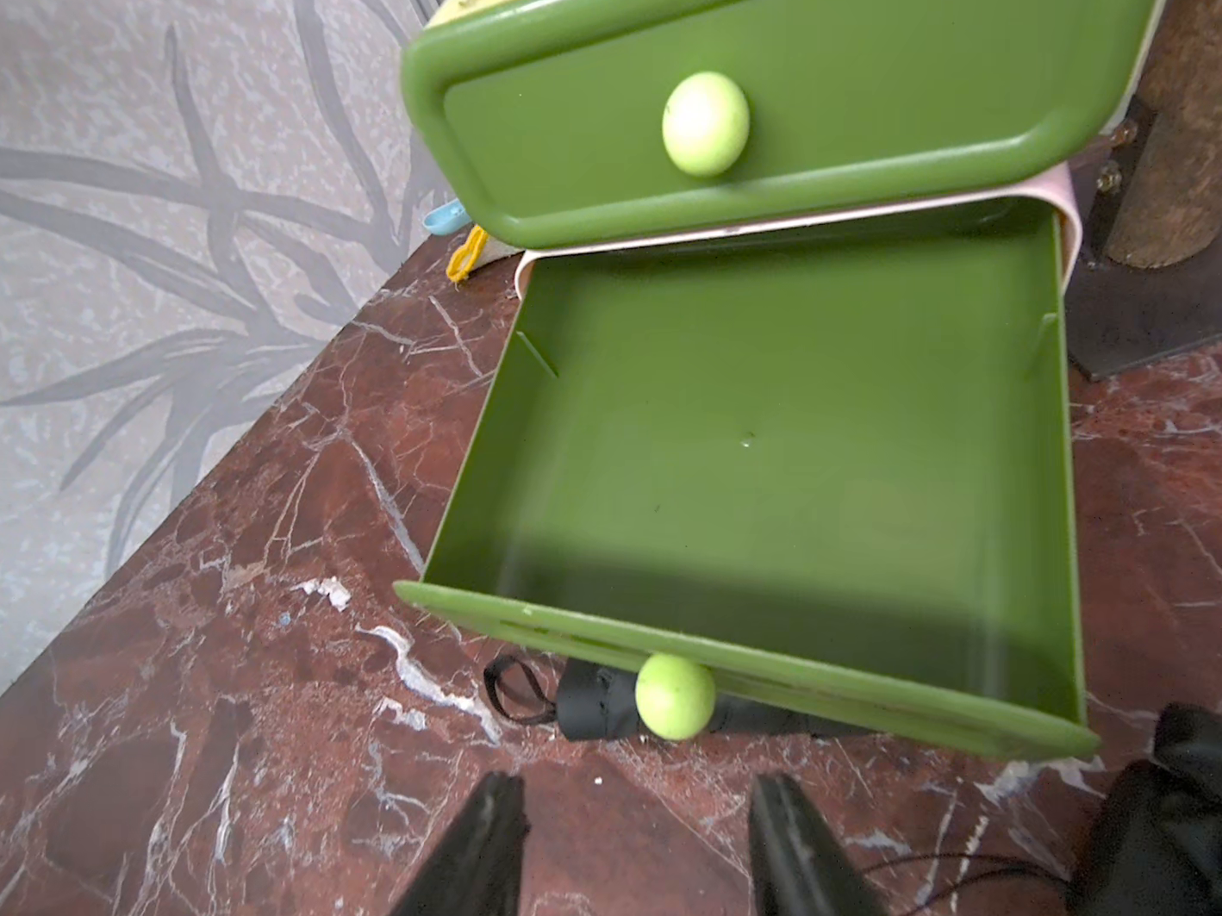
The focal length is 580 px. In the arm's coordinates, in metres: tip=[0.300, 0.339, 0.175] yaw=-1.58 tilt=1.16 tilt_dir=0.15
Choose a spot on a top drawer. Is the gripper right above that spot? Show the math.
Top drawer: at (808, 112)
Going straight down, the gripper lands at: (784, 886)
Error right in the picture: about 0.056 m
Error up in the picture: about 0.151 m
Picture right, in the arm's axes = (cos(yaw), sin(yaw)) = (cos(-1.58), sin(-1.58)) = (-0.009, -1.000)
Picture up, in the arm's axes = (-sin(yaw), cos(yaw)) = (1.000, -0.009)
Move = error right * picture right + error up * picture up = 0.056 * (-0.009, -1.000) + 0.151 * (1.000, -0.009) = (0.150, -0.057) m
Goal = tip + move = (0.300, 0.339) + (0.150, -0.057) = (0.450, 0.282) m
Distance to move = sqrt(0.150^2 + (-0.057)^2) = 0.160 m
Lined up (within 0.02 m)? 0.160 >= 0.02, so no
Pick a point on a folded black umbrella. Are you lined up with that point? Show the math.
Folded black umbrella: at (593, 698)
Going straight down, the gripper lands at: (784, 886)
Error right in the picture: about -0.062 m
Error up in the picture: about 0.056 m
Picture right, in the arm's axes = (cos(yaw), sin(yaw)) = (cos(-1.58), sin(-1.58)) = (-0.009, -1.000)
Picture up, in the arm's axes = (-sin(yaw), cos(yaw)) = (1.000, -0.009)
Move = error right * picture right + error up * picture up = -0.062 * (-0.009, -1.000) + 0.056 * (1.000, -0.009) = (0.057, 0.061) m
Goal = tip + move = (0.300, 0.339) + (0.057, 0.061) = (0.357, 0.400) m
Distance to move = sqrt(0.057^2 + 0.061^2) = 0.083 m
Lined up (within 0.02 m)? 0.083 >= 0.02, so no
